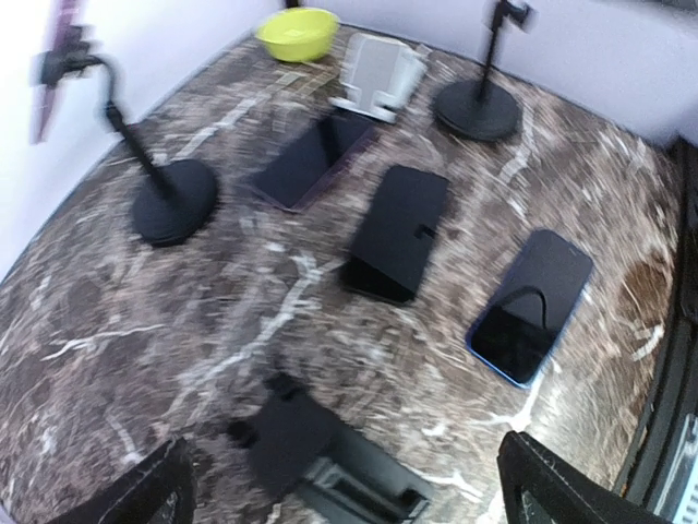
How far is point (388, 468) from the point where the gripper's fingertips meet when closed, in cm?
19.3

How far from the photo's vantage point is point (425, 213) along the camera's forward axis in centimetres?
34.4

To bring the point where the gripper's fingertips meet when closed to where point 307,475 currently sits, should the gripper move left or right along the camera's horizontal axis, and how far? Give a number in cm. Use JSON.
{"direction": "left", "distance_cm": 2.5}

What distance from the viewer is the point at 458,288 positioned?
0.315 m

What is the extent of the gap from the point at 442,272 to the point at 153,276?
0.283 metres

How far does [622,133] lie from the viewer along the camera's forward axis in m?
0.384

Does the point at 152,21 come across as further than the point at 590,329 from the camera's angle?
Yes

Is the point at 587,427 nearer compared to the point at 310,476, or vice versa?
the point at 310,476

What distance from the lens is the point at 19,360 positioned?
1.046ft

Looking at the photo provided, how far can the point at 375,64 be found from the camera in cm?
39.2

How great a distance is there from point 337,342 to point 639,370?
283 millimetres

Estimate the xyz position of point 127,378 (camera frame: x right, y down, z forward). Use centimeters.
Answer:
(-20.1, 10.8, 30.4)

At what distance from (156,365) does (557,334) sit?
357mm

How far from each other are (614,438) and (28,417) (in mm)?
579

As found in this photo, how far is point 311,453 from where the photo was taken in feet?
0.782

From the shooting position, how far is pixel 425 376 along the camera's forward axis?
0.933 feet

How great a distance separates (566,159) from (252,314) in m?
0.381

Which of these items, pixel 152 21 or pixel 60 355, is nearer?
pixel 60 355

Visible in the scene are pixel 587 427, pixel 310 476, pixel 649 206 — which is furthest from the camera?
pixel 649 206

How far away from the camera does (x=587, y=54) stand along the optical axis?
1.309 feet

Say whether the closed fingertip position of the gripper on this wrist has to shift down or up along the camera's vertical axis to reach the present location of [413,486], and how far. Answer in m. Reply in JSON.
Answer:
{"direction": "down", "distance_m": 0.114}

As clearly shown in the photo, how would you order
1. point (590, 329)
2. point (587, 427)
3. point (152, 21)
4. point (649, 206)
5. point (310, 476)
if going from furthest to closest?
point (152, 21)
point (649, 206)
point (590, 329)
point (587, 427)
point (310, 476)

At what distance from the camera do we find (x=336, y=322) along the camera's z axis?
0.312 meters

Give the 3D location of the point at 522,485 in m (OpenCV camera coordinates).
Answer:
(0.047, 0.057, 0.077)

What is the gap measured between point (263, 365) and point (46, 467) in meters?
0.273

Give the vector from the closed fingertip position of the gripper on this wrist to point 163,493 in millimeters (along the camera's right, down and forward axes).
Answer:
(-46, 2, -19)

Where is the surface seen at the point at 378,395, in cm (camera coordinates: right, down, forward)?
(3.1, 10.3, 28.1)
